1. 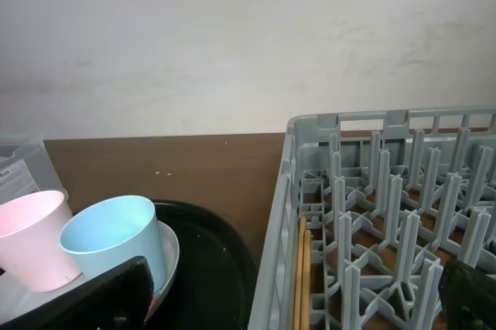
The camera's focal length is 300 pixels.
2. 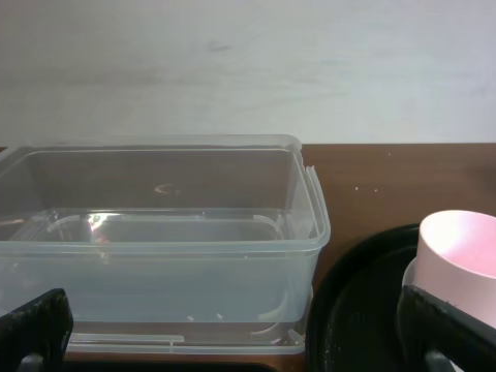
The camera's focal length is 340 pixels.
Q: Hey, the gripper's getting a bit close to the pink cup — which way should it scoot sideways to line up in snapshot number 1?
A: left
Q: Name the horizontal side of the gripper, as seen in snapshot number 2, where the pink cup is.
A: right
